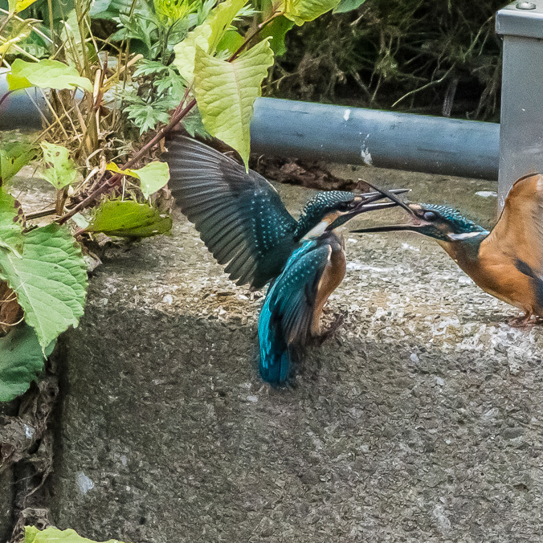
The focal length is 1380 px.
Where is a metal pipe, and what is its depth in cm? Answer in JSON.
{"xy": [339, 136], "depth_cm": 101.4}
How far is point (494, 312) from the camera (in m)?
0.928
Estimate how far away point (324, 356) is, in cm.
92.3
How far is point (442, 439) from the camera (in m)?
0.922
